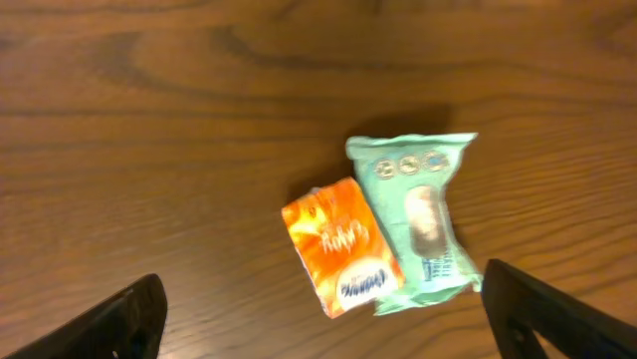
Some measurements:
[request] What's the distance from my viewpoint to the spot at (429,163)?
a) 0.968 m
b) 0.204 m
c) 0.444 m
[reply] b
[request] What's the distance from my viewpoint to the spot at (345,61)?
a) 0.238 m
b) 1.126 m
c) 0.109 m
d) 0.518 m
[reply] a
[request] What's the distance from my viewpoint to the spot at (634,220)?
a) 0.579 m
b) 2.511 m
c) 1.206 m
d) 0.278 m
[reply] d
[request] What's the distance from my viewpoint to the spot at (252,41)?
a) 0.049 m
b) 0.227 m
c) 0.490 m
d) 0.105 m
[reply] b
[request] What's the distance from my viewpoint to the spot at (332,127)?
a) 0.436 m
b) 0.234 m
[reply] b
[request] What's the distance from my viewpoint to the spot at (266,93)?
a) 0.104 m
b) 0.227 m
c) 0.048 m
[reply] b
